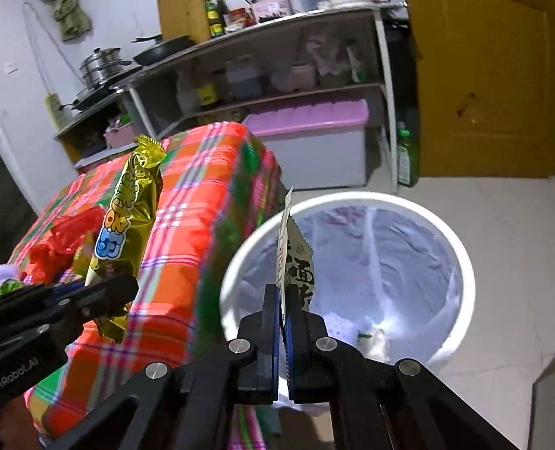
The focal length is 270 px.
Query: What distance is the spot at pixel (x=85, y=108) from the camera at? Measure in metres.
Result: 1.029
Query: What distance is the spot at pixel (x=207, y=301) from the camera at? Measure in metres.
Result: 0.237
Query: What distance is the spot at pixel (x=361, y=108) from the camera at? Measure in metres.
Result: 0.936
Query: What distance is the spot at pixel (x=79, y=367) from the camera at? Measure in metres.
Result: 0.163
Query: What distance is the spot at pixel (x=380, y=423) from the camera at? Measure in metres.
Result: 0.045
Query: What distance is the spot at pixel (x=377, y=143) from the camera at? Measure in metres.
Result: 1.332
